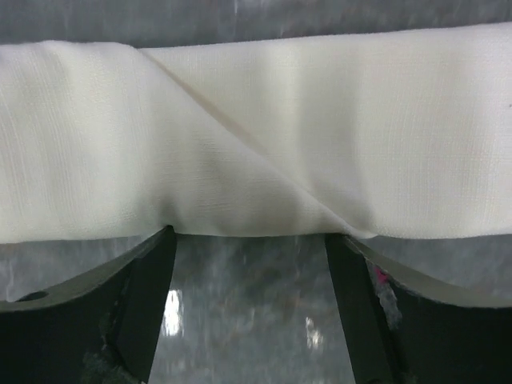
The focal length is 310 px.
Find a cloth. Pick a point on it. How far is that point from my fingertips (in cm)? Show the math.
Where the fingertips would meet: at (250, 236), depth ≈ 14.9 cm
Cloth: at (360, 135), depth ≈ 13.5 cm
Forward = object depth − fingertip depth = 13.5 − 14.9 = -1.4 cm
Right of the fingertips ≈ 4.8 cm
Down from the fingertips ≈ -4.5 cm
Total distance = √(forward² + right² + down²) = √((-1.4)² + 4.8² + (-4.5)²) = 6.7 cm
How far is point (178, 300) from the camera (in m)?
0.16
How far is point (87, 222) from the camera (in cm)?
14.1
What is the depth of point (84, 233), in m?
0.14
